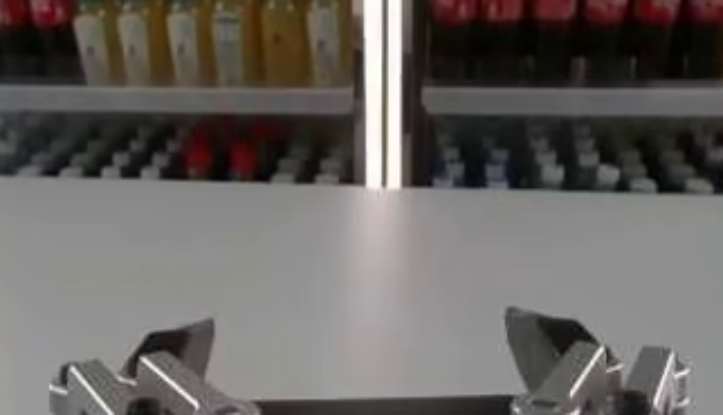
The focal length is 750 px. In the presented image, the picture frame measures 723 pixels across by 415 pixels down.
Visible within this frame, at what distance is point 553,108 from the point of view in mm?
1077

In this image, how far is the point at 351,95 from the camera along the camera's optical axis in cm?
109.3

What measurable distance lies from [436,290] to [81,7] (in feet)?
2.904

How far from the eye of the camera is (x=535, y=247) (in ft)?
1.642

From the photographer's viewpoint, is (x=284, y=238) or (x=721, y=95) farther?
(x=721, y=95)

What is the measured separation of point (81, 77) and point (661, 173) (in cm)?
93.6

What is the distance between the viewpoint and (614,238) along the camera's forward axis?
0.509 m

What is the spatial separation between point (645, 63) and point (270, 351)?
2.795 ft

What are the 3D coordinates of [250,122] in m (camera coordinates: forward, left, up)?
(1.325, 0.200, 0.154)

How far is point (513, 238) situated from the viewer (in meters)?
0.510

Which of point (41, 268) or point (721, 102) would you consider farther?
point (721, 102)

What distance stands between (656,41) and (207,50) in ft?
2.152

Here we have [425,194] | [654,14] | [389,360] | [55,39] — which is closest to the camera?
[389,360]

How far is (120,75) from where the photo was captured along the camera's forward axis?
1.151 metres

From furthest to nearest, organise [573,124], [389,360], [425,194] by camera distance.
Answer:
[573,124] → [425,194] → [389,360]

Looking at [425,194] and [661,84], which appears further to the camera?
[661,84]

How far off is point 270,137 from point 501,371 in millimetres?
959

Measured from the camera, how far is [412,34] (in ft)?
3.206

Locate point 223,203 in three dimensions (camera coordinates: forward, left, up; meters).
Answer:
(0.568, 0.106, 0.004)

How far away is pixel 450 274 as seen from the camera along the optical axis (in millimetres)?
469

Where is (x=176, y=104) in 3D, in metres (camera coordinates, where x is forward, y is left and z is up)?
(1.126, 0.284, 0.158)

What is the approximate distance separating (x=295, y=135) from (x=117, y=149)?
0.325m

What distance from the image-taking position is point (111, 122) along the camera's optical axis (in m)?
1.418
